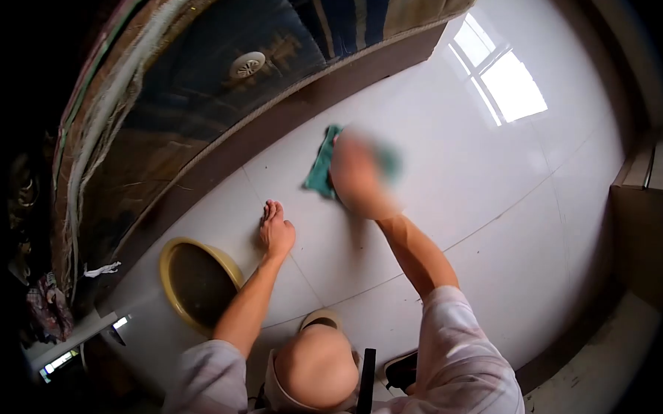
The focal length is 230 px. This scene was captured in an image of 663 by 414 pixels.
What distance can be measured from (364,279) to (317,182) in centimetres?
27.6

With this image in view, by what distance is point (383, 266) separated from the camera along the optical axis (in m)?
0.566

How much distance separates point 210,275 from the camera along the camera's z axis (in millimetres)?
580

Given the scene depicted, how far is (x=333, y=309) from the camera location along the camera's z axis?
0.600m

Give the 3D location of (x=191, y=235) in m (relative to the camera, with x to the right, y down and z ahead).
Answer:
(-0.444, 0.092, 0.623)

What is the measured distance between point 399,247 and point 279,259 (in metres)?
0.246

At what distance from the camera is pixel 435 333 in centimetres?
26.3

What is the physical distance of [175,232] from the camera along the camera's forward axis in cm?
64.2

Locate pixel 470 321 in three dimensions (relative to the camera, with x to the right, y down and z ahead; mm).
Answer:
(193, 162, 245)

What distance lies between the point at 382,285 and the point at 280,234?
0.994ft

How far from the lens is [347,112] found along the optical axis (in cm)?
54.2

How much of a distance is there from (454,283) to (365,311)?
0.324 meters

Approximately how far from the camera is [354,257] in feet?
1.849

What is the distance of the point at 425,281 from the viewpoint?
345 mm

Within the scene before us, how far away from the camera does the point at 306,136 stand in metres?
0.541

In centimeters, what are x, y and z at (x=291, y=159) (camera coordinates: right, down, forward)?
(-9.9, -11.9, 55.6)
